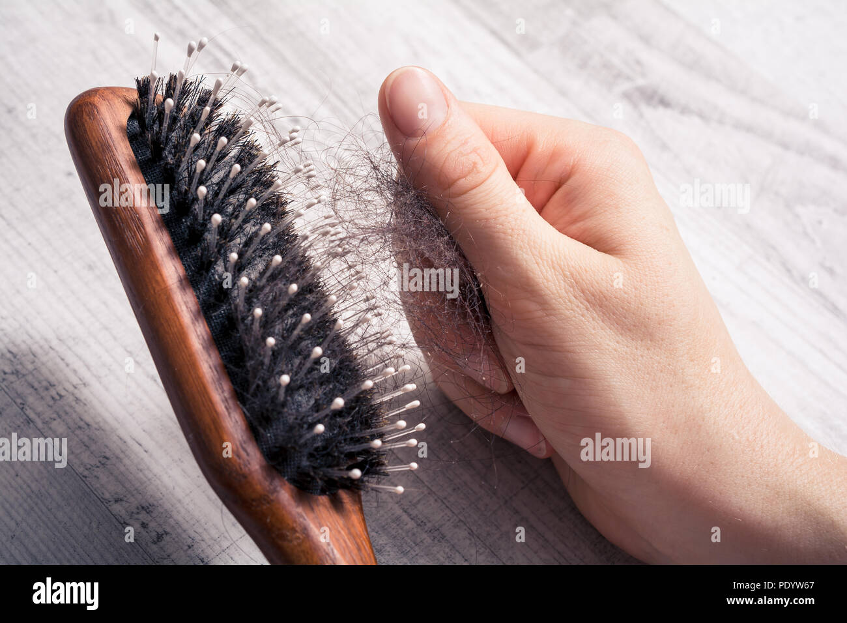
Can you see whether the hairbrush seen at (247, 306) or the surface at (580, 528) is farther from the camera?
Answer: the surface at (580, 528)
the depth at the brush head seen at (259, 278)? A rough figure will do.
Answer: about 20 centimetres
